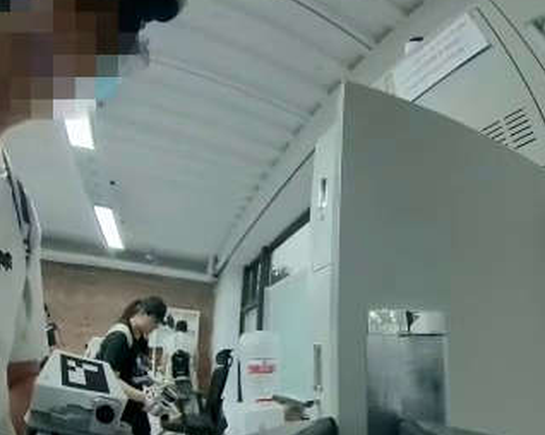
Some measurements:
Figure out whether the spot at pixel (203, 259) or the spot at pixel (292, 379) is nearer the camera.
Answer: the spot at pixel (292, 379)
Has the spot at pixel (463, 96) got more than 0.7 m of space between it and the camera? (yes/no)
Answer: no
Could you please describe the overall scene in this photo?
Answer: This is a tilted, low-angle view of an indoor workspace with a pale ceiling and lit ceiling lights. A person with a pixelated face is close to the camera on the left, and another person with dark hair in a ponytail is looking down at something in the background. A large grey cabinet-like structure fills much of the right side.
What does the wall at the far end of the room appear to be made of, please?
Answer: It appears to be made of brick.
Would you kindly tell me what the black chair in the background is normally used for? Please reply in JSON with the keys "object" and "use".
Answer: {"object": "black chair", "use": "sitting on"}
